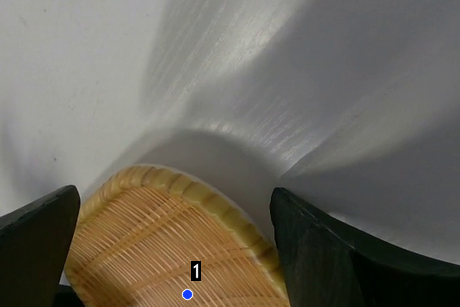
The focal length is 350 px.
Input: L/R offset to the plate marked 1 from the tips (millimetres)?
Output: right 7
